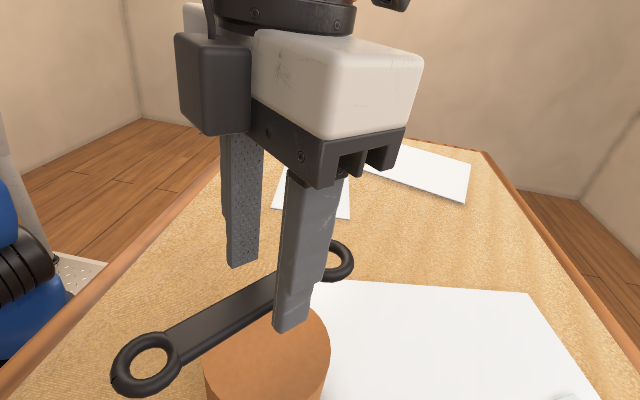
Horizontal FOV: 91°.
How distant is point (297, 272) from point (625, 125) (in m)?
3.112

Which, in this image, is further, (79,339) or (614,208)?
(614,208)

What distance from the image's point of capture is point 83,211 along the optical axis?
166.7cm

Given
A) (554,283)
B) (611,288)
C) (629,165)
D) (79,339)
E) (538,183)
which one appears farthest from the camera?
(538,183)

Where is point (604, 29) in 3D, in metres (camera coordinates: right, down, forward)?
(1.809, -1.084, 2.011)

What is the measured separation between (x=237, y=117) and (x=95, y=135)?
2773mm

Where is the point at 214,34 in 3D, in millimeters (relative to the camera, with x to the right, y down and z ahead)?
(-42, -67, 127)

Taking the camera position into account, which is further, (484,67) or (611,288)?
(484,67)

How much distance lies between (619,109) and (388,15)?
5.783 ft

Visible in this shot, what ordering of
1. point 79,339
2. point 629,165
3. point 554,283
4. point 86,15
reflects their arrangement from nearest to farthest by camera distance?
point 79,339 < point 554,283 < point 86,15 < point 629,165

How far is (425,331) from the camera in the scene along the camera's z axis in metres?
0.426

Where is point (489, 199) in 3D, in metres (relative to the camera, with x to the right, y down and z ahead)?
(0.422, -0.001, 0.788)

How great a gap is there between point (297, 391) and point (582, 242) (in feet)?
8.361

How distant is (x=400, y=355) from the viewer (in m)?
0.392

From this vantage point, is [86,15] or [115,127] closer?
[86,15]

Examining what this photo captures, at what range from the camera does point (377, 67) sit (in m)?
0.104

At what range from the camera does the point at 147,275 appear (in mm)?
448

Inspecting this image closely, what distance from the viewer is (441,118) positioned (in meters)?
2.441

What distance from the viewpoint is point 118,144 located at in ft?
7.656

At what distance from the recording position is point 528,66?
85.71 inches

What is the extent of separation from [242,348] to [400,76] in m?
0.251

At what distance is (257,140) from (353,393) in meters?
0.322

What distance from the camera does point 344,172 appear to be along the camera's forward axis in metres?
0.152
